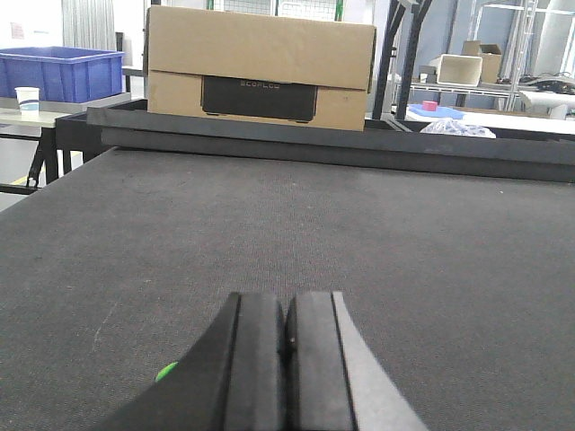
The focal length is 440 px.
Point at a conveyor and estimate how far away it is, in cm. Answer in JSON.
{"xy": [270, 224], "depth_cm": 60.6}
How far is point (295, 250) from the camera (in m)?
0.532
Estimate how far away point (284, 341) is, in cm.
9.2
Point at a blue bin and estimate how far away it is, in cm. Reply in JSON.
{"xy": [62, 74], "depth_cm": 139.5}
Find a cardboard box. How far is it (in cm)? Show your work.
Pixel: (261, 66)
Edge pixels: (148, 59), (371, 79)
Apparent size = √((371 − 148)² + (79 − 59)²) = 224 px
Actual size ≈ 45.8 cm
Depth = focal length × actual size ÷ apparent size = 440 × 45.8 ÷ 224 = 90.0 cm
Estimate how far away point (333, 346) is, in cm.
9.0
